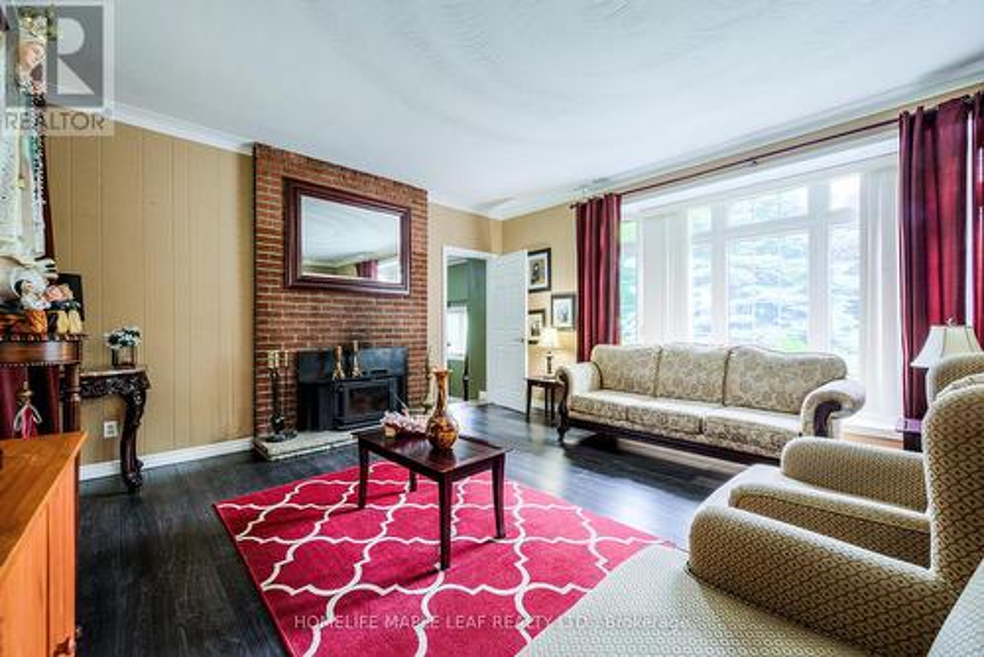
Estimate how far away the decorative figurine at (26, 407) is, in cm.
165.0
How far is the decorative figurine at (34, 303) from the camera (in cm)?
148.2
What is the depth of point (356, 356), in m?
4.078
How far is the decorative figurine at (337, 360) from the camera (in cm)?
393.2
